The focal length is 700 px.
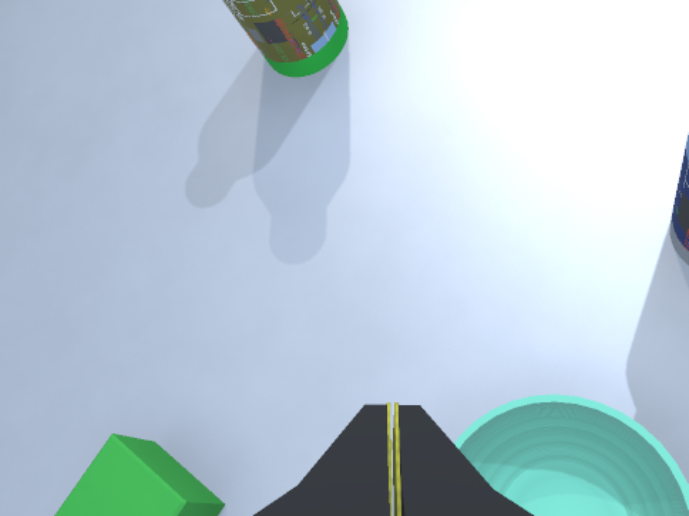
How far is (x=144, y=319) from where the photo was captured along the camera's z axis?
0.408 metres

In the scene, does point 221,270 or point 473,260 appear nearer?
point 473,260

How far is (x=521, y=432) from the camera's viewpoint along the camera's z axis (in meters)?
0.298

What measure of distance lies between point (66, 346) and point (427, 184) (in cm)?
23.4

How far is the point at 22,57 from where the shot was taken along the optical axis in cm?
52.7

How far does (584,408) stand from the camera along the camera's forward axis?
0.906 ft

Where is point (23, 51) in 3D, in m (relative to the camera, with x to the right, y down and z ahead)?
(-0.237, -0.152, 0.529)

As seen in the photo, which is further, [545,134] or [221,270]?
[221,270]

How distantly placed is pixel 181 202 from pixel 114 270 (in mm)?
58

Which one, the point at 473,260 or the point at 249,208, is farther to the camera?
the point at 249,208

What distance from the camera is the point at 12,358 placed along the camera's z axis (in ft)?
1.415

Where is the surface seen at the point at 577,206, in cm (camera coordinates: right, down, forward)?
(11.5, -2.5, 34.4)

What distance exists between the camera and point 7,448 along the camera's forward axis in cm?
40.9

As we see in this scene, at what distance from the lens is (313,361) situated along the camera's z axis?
363 mm

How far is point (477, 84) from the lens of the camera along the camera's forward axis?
1.271 ft

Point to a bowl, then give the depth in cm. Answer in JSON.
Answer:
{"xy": [598, 493], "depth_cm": 29.2}

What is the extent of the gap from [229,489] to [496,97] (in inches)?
9.84

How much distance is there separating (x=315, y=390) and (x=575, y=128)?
7.45 inches
